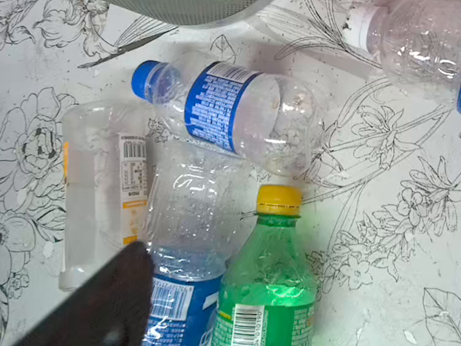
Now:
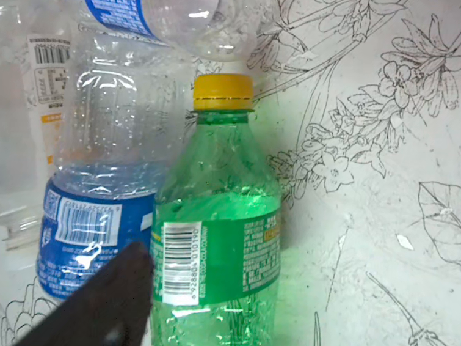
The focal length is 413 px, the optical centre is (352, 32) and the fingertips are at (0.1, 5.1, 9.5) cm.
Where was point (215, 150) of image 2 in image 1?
[272, 247]
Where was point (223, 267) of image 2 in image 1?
[277, 345]
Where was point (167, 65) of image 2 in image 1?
[232, 171]
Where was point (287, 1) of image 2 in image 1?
[330, 129]
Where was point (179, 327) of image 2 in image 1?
out of view
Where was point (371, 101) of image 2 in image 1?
[390, 218]
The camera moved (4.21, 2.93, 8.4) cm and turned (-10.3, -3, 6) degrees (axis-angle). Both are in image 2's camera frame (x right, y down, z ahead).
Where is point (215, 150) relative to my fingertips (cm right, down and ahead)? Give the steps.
In image 1: (272, 247)
Lens distortion: small
With the camera's turn undone = (272, 247) rotated by (10.3, 3, -6) degrees = (317, 164)
Shift in x = 317 - 215 = 102 px
Pixels from centre = 317 - 352 = -35 px
Depth = (focal length · move right - pixels from centre · move ahead) / shift = (413 · 4.21 - (-35) · 8.4) / 102 = (1738.73 - (-294)) / 102 = 2032.73 / 102 = 19.9 cm
Right of the camera ≈ -6.6 cm
Down from the camera ≈ 5.3 cm
Offset = (right, down, depth) - fingertips = (-6.6, 5.3, 19.9) - (0.1, 5.1, 9.5) = (-6.7, 0.2, 10.4) cm
Would the fingertips close on that exact spot? no
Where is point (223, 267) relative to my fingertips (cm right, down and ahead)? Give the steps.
In image 1: (277, 345)
Lens distortion: small
With the camera's turn undone = (277, 345) rotated by (10.3, 3, -6) degrees = (332, 244)
Shift in x = 332 - 223 = 109 px
Pixels from centre = 332 - 352 = -20 px
Depth = (focal length · move right - pixels from centre · move ahead) / shift = (413 · 4.21 - (-20) · 8.4) / 109 = (1738.73 - (-168)) / 109 = 1906.73 / 109 = 17.5 cm
Right of the camera ≈ -5.4 cm
Down from the camera ≈ 9.3 cm
Offset = (right, down, depth) - fingertips = (-5.4, 9.3, 17.5) - (0.1, 5.1, 9.5) = (-5.5, 4.2, 8.0) cm
Would the fingertips close on that exact spot? no
